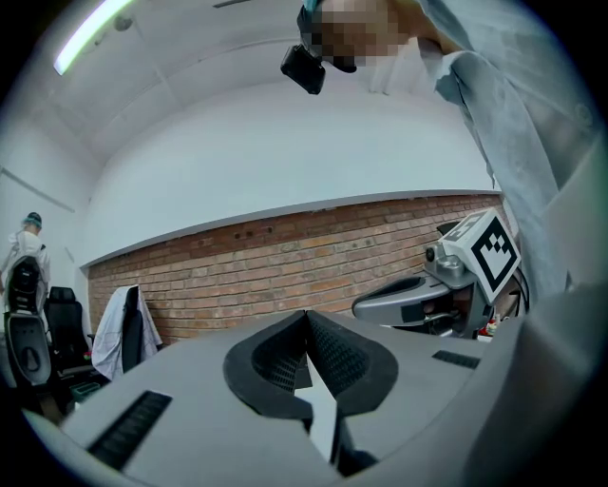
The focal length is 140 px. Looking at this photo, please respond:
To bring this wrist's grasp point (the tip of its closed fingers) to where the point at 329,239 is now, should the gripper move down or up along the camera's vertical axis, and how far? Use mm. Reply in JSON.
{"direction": "up", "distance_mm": 74}

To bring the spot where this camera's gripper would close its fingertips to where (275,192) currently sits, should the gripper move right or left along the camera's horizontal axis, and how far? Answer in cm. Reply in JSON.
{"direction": "left", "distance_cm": 14.7}

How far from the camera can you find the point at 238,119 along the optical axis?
85.1cm

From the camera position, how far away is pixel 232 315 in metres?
0.684

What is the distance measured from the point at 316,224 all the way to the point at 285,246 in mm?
223

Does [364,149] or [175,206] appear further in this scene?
[364,149]

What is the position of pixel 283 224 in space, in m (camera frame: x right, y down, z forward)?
(-0.109, -0.109, 0.818)

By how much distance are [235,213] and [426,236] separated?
1.213 metres

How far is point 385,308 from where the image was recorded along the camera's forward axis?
0.421 feet

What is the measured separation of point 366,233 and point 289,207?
1.553ft

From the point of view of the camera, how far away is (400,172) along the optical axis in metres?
0.756

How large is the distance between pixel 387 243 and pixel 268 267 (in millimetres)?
712

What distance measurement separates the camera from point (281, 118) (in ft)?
2.736

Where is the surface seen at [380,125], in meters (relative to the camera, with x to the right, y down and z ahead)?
(0.595, -0.900, 0.836)

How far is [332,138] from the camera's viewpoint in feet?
2.584

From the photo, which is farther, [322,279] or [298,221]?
[298,221]

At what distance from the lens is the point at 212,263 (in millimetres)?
752

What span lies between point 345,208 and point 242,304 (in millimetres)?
808

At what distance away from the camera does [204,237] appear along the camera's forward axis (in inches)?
31.09

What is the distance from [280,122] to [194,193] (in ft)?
2.435

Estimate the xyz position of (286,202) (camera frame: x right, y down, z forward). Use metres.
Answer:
(-0.079, -0.202, 0.692)

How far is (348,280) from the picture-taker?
745 mm

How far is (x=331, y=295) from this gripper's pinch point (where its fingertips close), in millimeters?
668

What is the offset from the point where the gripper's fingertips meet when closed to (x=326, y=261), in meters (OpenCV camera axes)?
(0.121, 0.045, 0.659)

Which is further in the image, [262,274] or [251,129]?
[251,129]
